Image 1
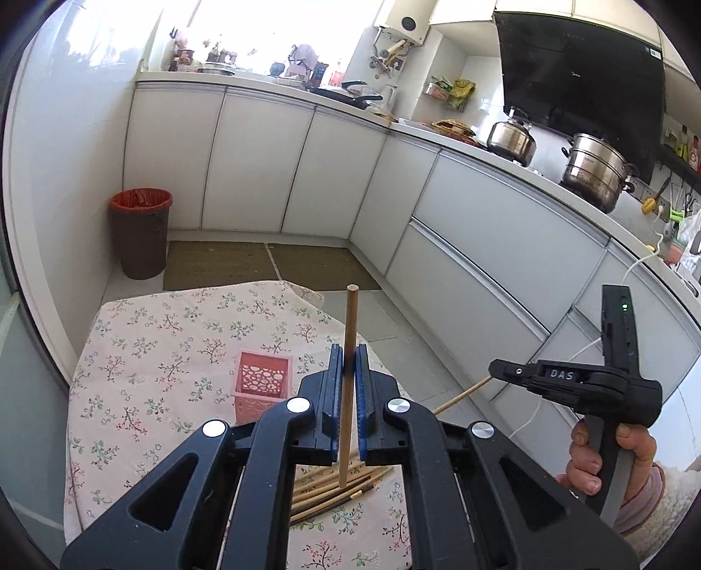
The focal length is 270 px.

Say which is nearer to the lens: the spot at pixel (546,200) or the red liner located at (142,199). The spot at pixel (546,200).
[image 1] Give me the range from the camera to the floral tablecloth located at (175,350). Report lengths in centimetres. ~39.8 centimeters.
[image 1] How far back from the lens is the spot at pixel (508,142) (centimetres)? ~87.9 centimeters.
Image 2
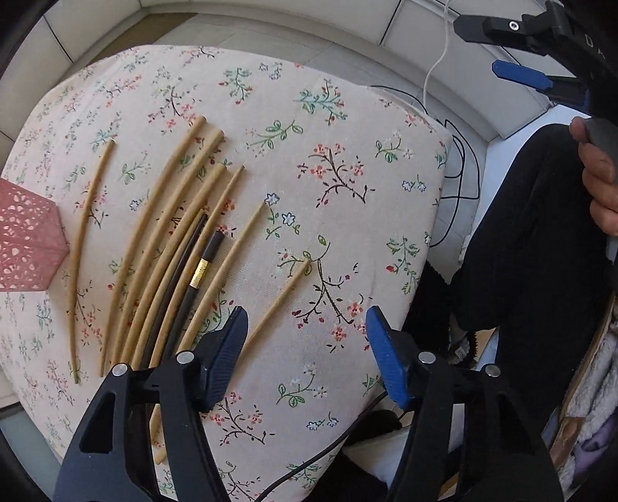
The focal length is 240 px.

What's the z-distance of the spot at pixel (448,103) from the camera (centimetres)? ~48.3 centimeters.
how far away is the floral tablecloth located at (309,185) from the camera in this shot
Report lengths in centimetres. ~16.7 centimeters.
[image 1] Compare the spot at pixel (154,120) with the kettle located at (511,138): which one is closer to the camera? The spot at pixel (154,120).
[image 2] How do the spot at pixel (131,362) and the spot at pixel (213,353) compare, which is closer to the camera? The spot at pixel (213,353).
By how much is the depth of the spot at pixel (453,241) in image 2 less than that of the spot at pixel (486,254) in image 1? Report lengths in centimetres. 35.5 centimeters.
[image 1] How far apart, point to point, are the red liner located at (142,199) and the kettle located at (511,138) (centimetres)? ~154.5 centimeters.
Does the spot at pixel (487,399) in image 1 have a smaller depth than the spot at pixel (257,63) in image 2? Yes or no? No.
